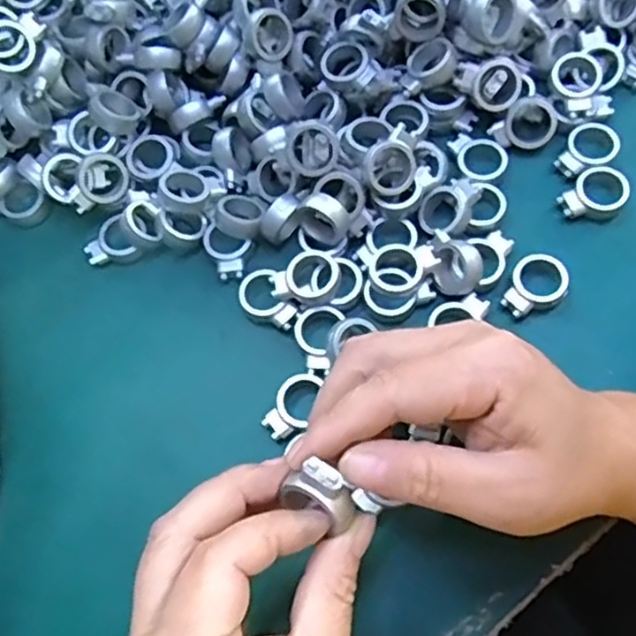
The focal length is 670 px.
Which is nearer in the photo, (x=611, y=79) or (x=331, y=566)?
(x=331, y=566)

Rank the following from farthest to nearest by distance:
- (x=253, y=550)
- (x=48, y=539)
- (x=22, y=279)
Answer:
(x=22, y=279) → (x=48, y=539) → (x=253, y=550)

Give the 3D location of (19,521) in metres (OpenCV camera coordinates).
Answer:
(-0.137, 0.094, 0.309)

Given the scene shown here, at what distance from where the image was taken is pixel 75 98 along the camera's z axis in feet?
1.192

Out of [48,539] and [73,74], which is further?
[73,74]

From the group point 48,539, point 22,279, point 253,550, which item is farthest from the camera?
point 22,279

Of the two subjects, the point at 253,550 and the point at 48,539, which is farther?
the point at 48,539

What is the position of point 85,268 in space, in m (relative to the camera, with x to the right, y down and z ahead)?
(-0.123, -0.026, 0.354)

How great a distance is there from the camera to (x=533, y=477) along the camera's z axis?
0.706 ft

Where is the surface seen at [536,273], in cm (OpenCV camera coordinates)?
(10.6, -2.2, 32.5)

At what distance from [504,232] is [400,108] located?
8.8 centimetres

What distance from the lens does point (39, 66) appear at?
351 mm

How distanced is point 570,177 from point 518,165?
0.088 feet

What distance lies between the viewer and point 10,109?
1.143 feet

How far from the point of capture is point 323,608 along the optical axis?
8.55 inches

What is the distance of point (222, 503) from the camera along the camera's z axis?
0.732ft

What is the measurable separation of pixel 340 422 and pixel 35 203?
0.791 feet

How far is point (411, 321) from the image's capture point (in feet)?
1.093

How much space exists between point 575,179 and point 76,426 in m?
0.278

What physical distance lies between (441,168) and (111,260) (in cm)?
17.8

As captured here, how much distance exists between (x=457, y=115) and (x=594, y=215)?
0.295ft

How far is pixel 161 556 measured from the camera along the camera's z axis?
212 millimetres

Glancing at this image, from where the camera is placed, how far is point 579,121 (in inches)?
13.84
